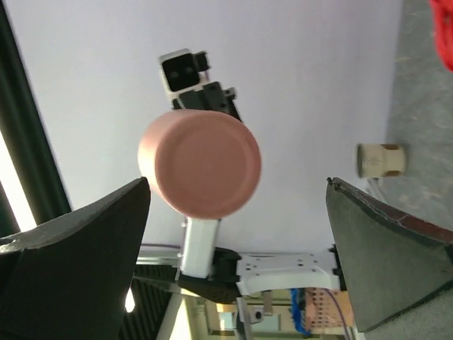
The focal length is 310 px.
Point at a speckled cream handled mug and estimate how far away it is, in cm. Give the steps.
Position in the image: (378, 160)
Edges: (356, 160), (405, 160)
Size in the image = 405 - 356 = 49 px
Real size ≈ 10.0 cm
Distance = focal length · real size / size in the image = 310 · 10.0 / 49 = 63.3 cm
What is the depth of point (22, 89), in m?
2.314
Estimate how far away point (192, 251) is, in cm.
55.4
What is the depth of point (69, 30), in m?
0.758
